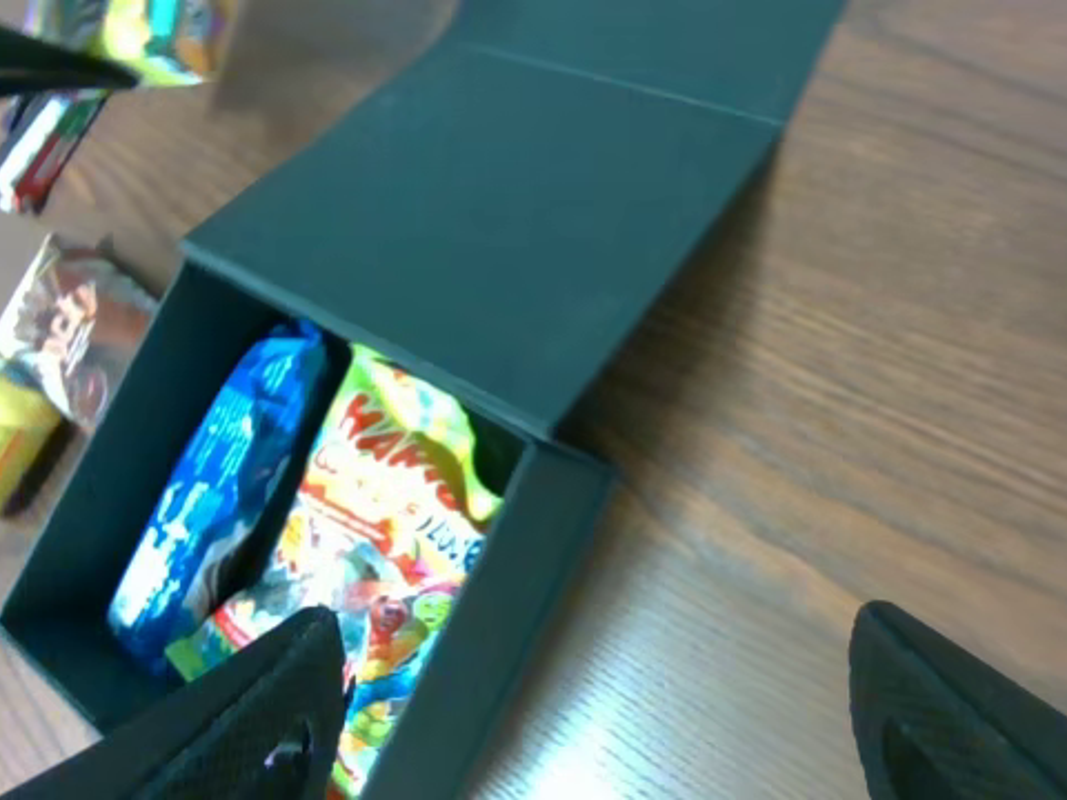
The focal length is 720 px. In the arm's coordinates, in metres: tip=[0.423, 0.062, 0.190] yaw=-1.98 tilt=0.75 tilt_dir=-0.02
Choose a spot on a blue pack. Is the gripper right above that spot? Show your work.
Blue pack: at (230, 467)
Going straight down, the gripper lands at: (759, 609)
Error right in the picture: about -0.229 m
Error up in the picture: about 0.059 m
Picture right, in the arm's axes = (cos(yaw), sin(yaw)) = (cos(-1.98), sin(-1.98)) = (-0.398, -0.917)
Picture up, in the arm's axes = (-sin(yaw), cos(yaw)) = (0.917, -0.398)
Move = error right * picture right + error up * picture up = -0.229 * (-0.398, -0.917) + 0.059 * (0.917, -0.398) = (0.145, 0.187) m
New position = tip + move = (0.423, 0.062) + (0.145, 0.187) = (0.568, 0.249) m
Length of the move = sqrt(0.145^2 + 0.187^2) = 0.237 m
Lined up (within 0.02 m)? 0.237 >= 0.02, so no
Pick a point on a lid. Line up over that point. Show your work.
Lid: at (476, 230)
Going straight down, the gripper lands at: (759, 609)
Error right in the picture: about -0.100 m
Error up in the picture: about 0.150 m
Picture right, in the arm's axes = (cos(yaw), sin(yaw)) = (cos(-1.98), sin(-1.98)) = (-0.398, -0.917)
Picture up, in the arm's axes = (-sin(yaw), cos(yaw)) = (0.917, -0.398)
Move = error right * picture right + error up * picture up = -0.100 * (-0.398, -0.917) + 0.150 * (0.917, -0.398) = (0.177, 0.032) m
New position = tip + move = (0.423, 0.062) + (0.177, 0.032) = (0.600, 0.094) m
Length of the move = sqrt(0.177^2 + 0.032^2) = 0.180 m
Lined up before the move (within 0.02 m)? 0.180 >= 0.02, so no
